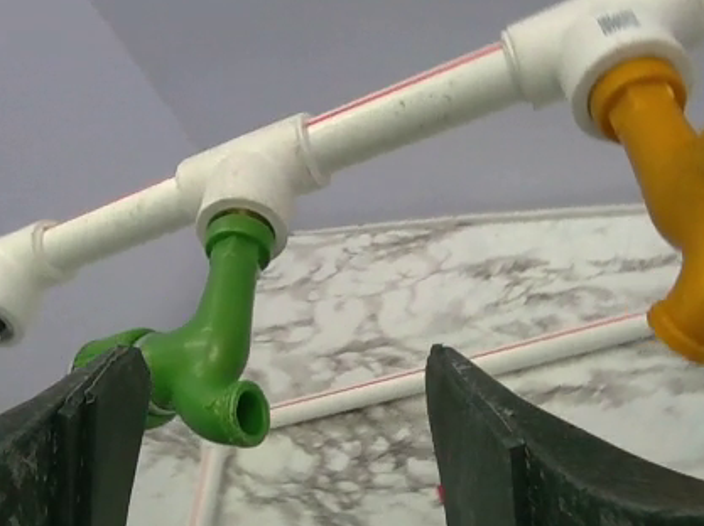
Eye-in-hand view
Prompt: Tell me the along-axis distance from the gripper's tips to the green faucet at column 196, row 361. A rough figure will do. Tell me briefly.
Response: Around 0.04 m to go.

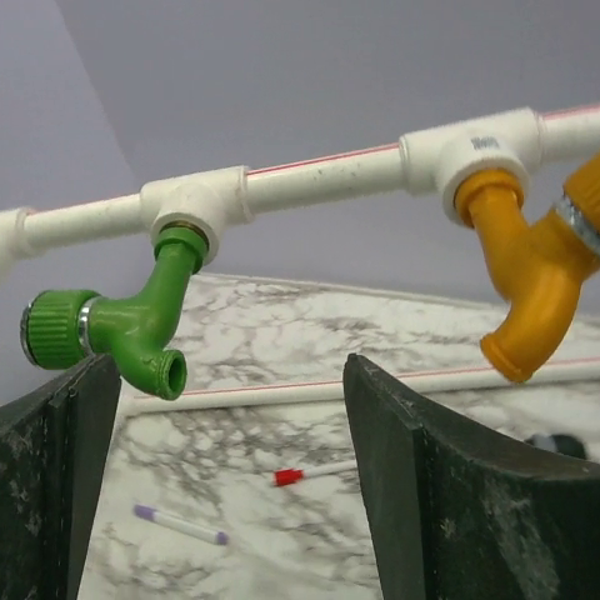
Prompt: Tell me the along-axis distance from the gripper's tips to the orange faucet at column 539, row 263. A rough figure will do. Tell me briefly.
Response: Around 0.04 m to go.

